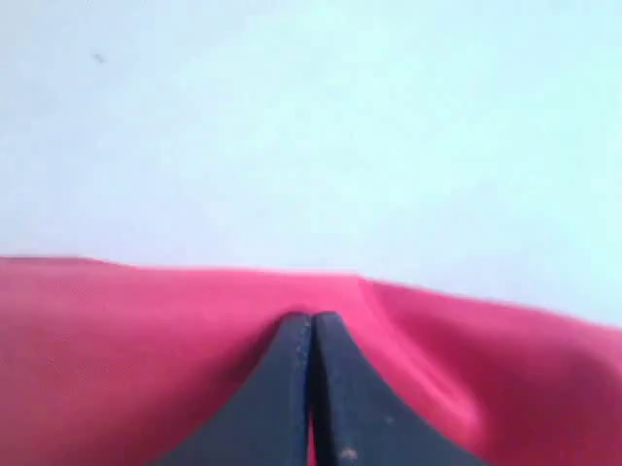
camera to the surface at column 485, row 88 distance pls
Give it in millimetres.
roughly 206 mm
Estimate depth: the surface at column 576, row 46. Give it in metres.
roughly 0.209 m
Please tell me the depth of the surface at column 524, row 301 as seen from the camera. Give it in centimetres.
roughly 17.9 cm
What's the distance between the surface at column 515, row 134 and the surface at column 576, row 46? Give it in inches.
roughly 2.0 in
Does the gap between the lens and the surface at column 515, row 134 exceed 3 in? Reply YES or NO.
YES
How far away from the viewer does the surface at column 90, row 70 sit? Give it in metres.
roughly 0.221 m
